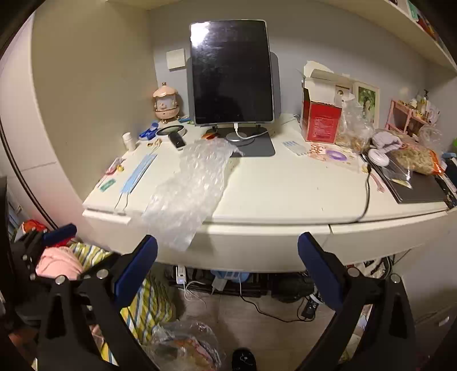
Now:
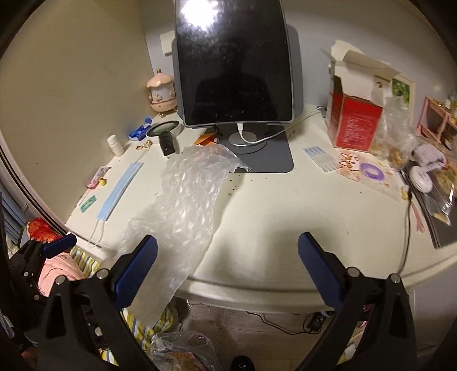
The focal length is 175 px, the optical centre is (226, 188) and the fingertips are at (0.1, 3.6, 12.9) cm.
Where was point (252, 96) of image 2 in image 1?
[244, 104]
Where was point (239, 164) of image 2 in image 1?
[237, 150]
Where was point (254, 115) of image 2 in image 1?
[246, 118]
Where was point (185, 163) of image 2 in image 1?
[199, 147]
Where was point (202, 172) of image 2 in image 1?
[214, 151]
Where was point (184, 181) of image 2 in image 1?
[199, 159]
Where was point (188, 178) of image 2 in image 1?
[202, 157]
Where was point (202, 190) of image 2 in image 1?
[214, 163]
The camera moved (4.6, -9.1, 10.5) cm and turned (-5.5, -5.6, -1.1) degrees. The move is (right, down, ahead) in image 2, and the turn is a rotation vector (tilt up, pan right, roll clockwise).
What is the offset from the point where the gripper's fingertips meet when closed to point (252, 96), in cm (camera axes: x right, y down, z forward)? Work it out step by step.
In image 1: (244, 104)
Lens distortion: too large to triangulate
Depth ≈ 28.9 cm
Right of the camera ≈ 4.9 cm
Down from the camera ≈ -17.1 cm
From the fingertips = (right, down, depth) − fingertips = (4.9, -17.1, 28.9) − (0.1, 3.6, 12.9) = (4.8, -20.7, 16.0) cm
If I closed now, would that point be between the fingertips? no
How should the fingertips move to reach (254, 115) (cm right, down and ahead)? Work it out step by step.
In image 1: (246, 118)
Lens distortion: too large to triangulate
Depth ≈ 30.7 cm
Right of the camera ≈ 5.3 cm
Down from the camera ≈ -13.8 cm
From the fingertips = (right, down, depth) − fingertips = (5.3, -13.8, 30.7) − (0.1, 3.6, 12.9) = (5.2, -17.4, 17.8) cm
If I closed now, would that point be between the fingertips? no
